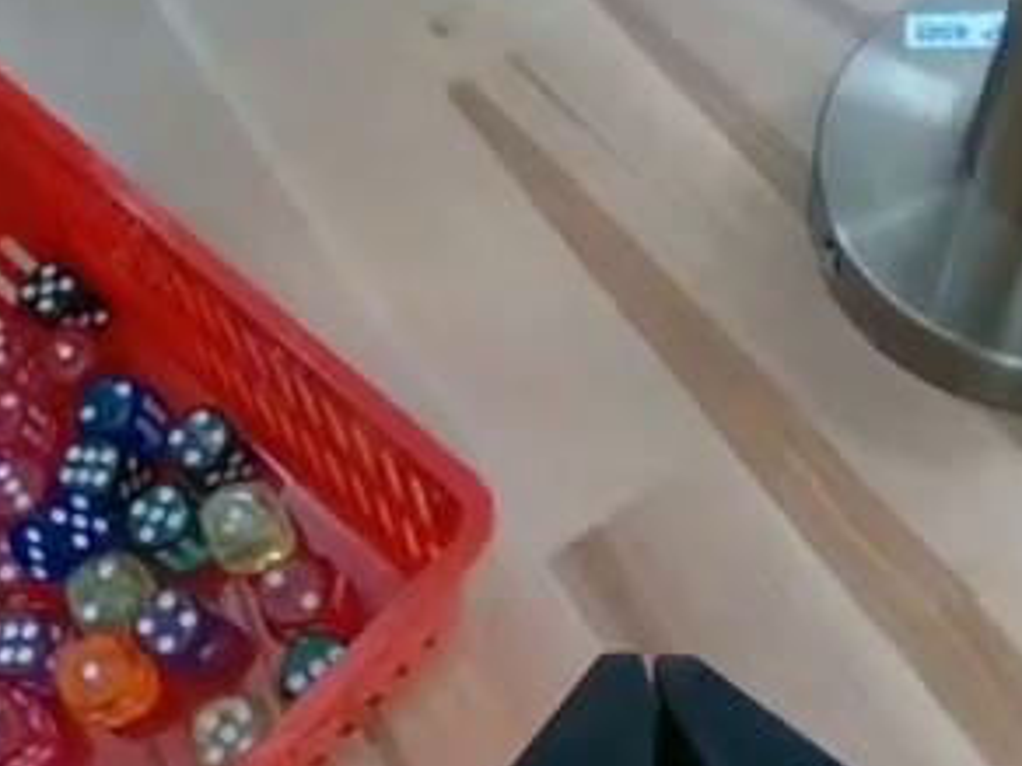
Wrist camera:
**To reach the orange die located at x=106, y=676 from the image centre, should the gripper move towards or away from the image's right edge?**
Away from

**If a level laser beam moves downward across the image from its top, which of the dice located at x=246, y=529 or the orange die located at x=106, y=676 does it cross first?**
The dice

